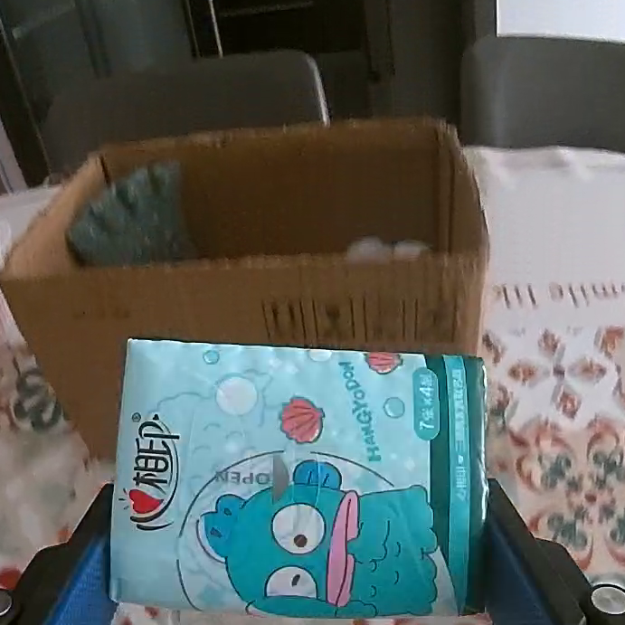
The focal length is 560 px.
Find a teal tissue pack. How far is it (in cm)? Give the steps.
Position in the image: (277, 481)
Edges: (293, 616), (307, 349)
Size in pixels = √((307 − 293)² + (616 − 349)²) = 267 px
Actual size ≈ 5.0 cm
Distance = focal length × actual size ÷ size in pixels = 560 × 5.0 ÷ 267 = 10.5 cm
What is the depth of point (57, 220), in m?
0.302
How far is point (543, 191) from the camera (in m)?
0.518
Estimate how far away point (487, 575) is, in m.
0.094
